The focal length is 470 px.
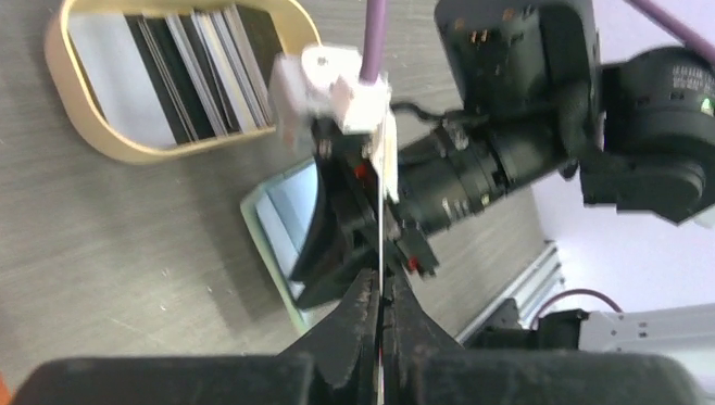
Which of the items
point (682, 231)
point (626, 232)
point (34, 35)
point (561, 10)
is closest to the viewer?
point (561, 10)

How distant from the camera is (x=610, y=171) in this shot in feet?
0.721

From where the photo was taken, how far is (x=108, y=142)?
10.69 inches

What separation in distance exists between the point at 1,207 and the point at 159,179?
8.6 centimetres

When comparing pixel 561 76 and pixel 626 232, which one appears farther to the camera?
pixel 626 232

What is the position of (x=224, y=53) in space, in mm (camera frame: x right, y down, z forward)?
(-92, -104, 339)

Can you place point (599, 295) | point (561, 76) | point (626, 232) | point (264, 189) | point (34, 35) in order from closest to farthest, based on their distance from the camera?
1. point (561, 76)
2. point (34, 35)
3. point (264, 189)
4. point (626, 232)
5. point (599, 295)

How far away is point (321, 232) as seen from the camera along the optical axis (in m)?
0.299

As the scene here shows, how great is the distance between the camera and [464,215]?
26.9cm

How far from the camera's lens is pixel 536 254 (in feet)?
2.474

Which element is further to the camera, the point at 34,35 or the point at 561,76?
the point at 34,35

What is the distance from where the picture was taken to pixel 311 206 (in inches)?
15.78

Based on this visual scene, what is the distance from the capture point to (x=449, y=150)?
0.258m

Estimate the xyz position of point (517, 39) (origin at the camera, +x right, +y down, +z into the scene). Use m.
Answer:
(0.070, -0.071, 0.203)

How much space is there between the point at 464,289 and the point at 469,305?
0.082 ft

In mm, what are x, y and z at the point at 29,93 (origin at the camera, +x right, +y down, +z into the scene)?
(-181, -60, 272)

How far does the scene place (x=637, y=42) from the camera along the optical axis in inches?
25.45

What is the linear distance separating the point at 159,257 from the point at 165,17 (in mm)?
157

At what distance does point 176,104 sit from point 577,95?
0.799 feet

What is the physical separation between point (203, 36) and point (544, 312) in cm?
64.8

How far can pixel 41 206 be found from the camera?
0.268 m

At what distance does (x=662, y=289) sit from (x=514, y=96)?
66.9cm
